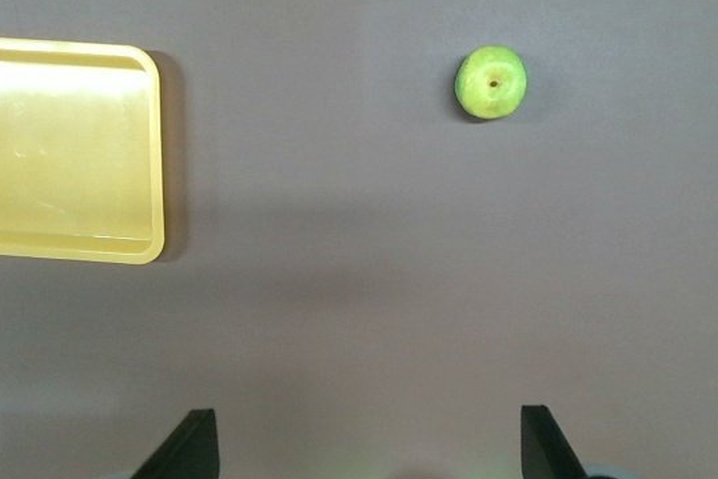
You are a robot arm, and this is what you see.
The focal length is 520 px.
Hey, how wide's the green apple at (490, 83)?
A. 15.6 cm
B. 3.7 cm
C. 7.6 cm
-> C
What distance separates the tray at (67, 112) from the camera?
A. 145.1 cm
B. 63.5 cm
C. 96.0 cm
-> B
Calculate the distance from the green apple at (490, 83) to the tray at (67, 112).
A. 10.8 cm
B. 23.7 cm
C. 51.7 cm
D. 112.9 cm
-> C
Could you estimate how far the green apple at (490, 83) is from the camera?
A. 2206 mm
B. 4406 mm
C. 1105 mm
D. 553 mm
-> D
